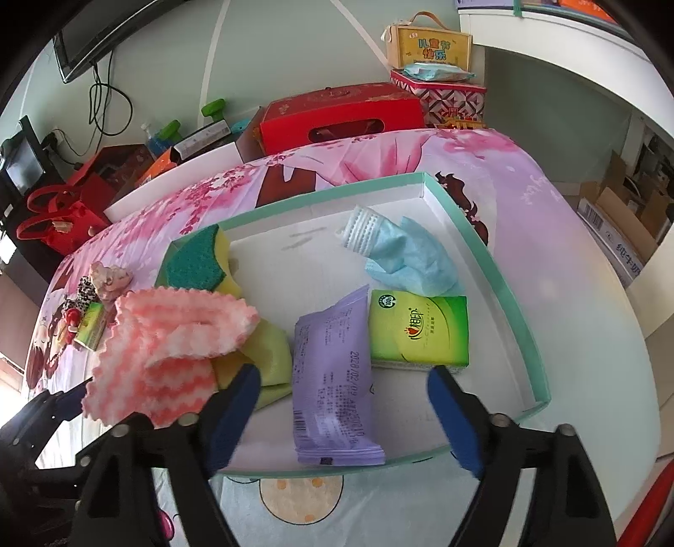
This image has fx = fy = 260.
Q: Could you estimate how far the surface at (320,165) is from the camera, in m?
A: 0.329m
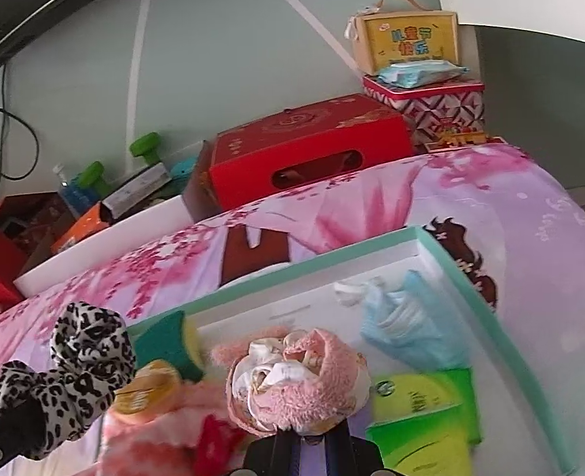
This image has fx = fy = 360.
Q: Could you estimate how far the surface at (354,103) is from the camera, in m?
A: 0.681m
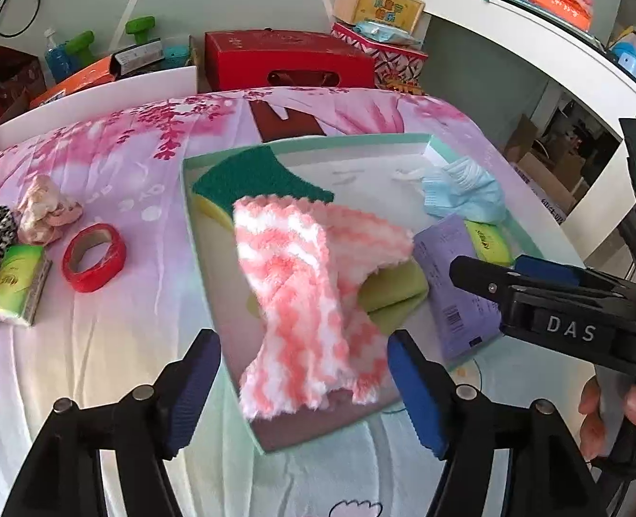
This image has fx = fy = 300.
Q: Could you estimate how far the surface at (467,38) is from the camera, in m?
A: 0.776m
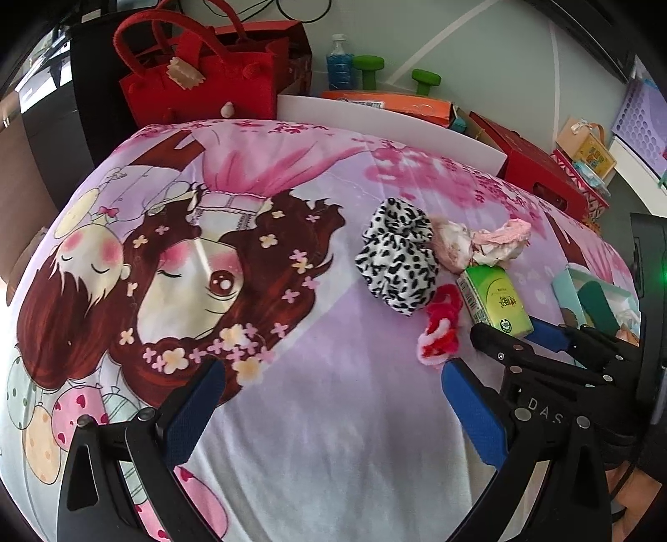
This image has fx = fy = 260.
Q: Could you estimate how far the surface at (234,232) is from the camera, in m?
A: 0.183m
